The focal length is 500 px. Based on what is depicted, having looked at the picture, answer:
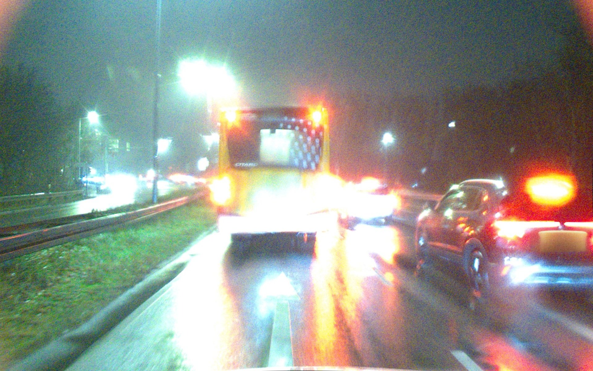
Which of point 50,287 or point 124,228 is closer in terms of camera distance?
point 50,287

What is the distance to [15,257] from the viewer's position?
6.33 meters

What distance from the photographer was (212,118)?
10.3 metres

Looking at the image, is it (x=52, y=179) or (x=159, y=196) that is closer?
(x=159, y=196)

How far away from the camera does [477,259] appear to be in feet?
23.4

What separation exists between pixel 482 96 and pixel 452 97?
3181mm

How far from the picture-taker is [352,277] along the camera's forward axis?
800 cm

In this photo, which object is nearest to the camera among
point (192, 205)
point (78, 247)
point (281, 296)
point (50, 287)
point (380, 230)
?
point (50, 287)

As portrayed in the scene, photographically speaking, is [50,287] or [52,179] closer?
[50,287]

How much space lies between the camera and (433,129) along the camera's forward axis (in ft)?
160

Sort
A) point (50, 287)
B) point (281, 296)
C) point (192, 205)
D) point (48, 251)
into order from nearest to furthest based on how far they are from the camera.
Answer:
point (50, 287), point (48, 251), point (281, 296), point (192, 205)

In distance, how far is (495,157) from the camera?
104ft

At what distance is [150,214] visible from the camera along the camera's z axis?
13.9m

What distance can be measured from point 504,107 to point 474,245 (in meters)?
42.6

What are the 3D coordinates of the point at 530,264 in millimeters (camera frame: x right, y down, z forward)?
(2747, 934, 5981)

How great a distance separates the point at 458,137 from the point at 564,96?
27.8 m

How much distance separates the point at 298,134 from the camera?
1075 centimetres

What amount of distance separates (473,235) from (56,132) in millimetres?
43702

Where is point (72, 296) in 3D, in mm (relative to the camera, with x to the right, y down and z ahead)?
(-3021, 1432, 6590)

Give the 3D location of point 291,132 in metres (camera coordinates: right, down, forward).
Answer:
(-0.21, -1.02, 10.74)

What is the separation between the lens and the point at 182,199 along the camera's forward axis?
787 inches

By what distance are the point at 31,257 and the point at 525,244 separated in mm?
6737

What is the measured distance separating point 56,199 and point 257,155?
33.4 meters
